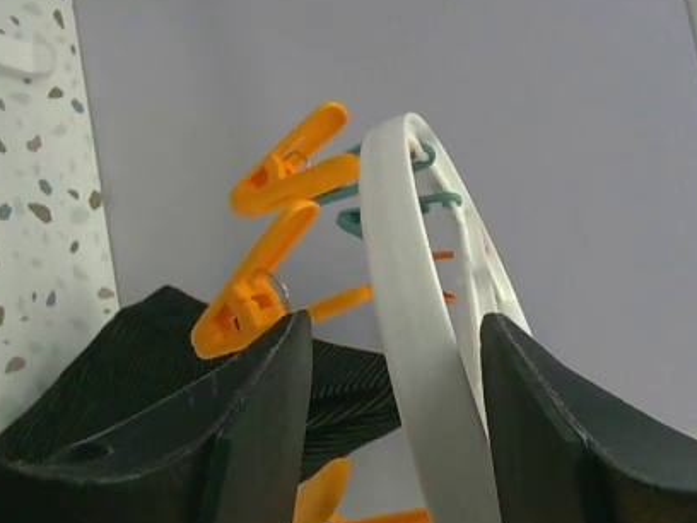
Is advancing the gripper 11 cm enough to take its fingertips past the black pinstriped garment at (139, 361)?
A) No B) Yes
A) No
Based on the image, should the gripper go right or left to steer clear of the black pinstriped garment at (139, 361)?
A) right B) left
A) right
